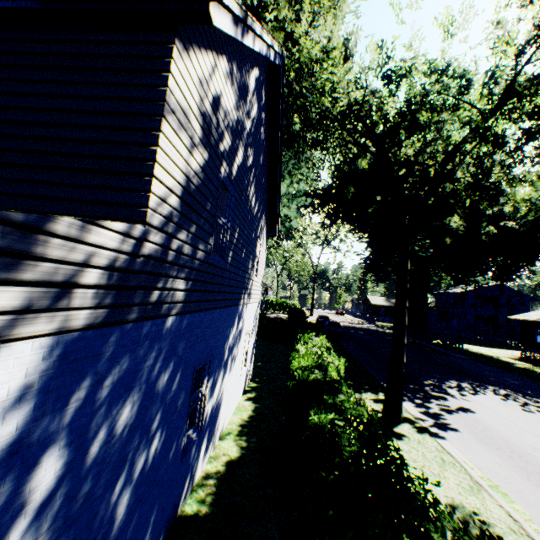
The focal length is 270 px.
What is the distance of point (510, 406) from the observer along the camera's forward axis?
1280 centimetres

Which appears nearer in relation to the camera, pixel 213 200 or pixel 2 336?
pixel 2 336

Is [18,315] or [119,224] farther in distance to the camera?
[119,224]

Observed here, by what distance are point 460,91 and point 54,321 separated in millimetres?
12197

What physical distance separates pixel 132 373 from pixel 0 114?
129 inches

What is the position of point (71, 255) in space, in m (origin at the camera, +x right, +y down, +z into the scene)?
(-1.40, -0.10, 1.90)

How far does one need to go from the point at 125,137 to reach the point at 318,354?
758 cm

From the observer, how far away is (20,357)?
5.30 feet

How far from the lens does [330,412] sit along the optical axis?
15.6 ft

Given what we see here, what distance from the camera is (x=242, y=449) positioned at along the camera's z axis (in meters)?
6.80

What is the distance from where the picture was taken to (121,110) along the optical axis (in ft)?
9.57

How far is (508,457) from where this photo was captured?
7.95 m

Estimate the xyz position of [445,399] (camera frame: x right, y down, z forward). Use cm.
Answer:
(826, 608, 1268)

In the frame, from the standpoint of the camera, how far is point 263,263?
1243 centimetres

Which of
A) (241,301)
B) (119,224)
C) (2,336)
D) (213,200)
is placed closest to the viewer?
(2,336)

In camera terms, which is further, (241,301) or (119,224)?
(241,301)

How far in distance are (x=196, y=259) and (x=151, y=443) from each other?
2504 mm

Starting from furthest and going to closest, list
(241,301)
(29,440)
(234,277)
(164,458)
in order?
(241,301) → (234,277) → (164,458) → (29,440)

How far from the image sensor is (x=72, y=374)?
79.4 inches

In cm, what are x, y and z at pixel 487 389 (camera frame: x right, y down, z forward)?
(1232, 677, 1531)

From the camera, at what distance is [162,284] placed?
10.6ft

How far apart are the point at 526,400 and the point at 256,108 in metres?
18.9

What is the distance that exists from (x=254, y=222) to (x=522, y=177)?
928cm
